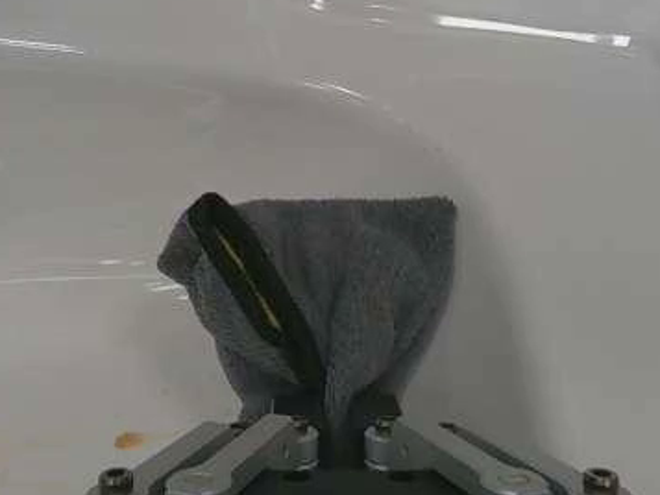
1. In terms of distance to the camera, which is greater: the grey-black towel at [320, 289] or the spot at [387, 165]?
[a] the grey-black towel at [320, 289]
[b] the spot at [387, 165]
[b]
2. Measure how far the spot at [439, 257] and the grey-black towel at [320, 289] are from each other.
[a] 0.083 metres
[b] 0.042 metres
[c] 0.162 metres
[b]
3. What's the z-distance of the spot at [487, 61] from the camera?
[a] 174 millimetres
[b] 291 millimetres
[b]
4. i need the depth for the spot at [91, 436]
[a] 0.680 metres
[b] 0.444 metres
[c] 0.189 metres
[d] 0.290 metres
[d]
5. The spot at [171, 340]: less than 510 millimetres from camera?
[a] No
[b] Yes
[b]
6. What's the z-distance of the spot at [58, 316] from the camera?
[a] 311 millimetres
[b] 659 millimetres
[a]
